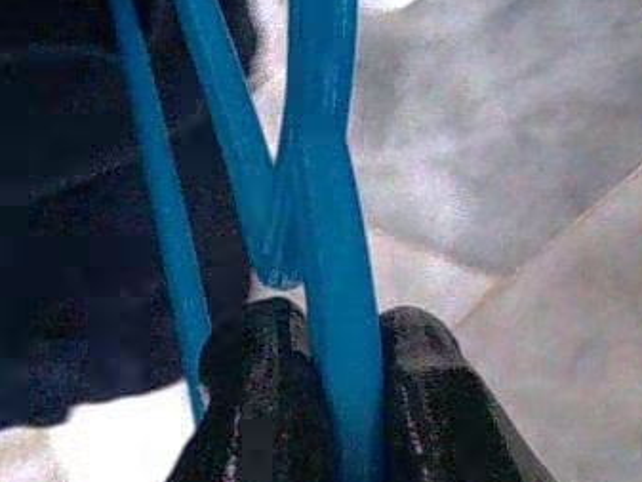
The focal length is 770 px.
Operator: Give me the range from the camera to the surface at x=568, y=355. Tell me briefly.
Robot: From the lens, the surface at x=568, y=355 is about 678 millimetres away.
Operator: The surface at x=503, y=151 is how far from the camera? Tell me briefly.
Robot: Relative to the camera, the surface at x=503, y=151 sits at a depth of 740 millimetres.
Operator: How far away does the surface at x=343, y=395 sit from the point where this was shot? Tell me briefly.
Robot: The surface at x=343, y=395 has a depth from the camera of 73 millimetres.
